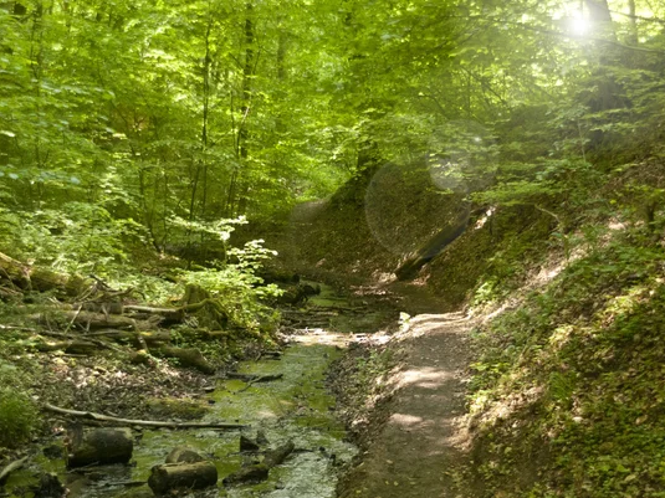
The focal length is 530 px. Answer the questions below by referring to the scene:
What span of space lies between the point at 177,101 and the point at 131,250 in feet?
16.6

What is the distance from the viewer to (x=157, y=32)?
1357 cm

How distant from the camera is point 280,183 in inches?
832

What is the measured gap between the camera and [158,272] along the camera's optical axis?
15115 millimetres

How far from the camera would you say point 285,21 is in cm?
1828

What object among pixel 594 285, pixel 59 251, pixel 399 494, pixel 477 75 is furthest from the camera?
pixel 477 75

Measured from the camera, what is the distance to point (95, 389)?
834 cm

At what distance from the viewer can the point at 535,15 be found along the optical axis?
21.9 feet

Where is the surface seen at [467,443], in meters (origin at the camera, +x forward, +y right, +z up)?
(6.55, 1.68, -2.42)

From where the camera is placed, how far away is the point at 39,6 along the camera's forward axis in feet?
39.2

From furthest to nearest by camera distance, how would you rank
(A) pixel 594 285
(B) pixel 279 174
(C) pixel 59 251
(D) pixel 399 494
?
(B) pixel 279 174 > (C) pixel 59 251 > (A) pixel 594 285 > (D) pixel 399 494

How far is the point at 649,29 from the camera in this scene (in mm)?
10202

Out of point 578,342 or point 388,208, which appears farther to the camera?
point 388,208

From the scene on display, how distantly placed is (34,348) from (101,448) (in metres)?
2.63

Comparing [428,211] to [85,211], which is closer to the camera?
[85,211]

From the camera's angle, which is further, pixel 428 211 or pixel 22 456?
pixel 428 211

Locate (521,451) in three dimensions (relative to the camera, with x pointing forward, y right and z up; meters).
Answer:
(5.66, 2.03, -2.17)

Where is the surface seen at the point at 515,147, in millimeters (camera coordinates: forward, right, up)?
(13798, 4773, 2663)

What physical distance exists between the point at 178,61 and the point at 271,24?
346 centimetres

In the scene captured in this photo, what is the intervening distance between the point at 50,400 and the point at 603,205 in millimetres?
10344

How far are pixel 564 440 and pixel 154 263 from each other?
13579mm

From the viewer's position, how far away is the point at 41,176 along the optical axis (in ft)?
20.9

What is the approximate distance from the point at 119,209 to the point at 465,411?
44.4ft
